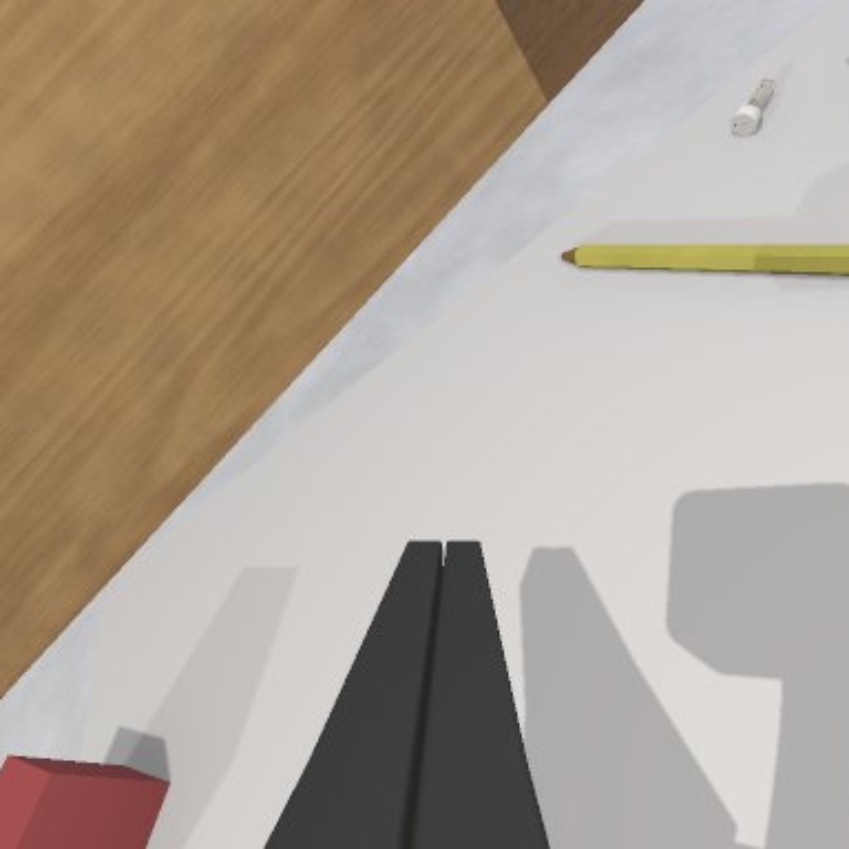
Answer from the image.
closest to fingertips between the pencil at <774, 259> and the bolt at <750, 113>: The pencil.
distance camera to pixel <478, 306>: 27.4cm.
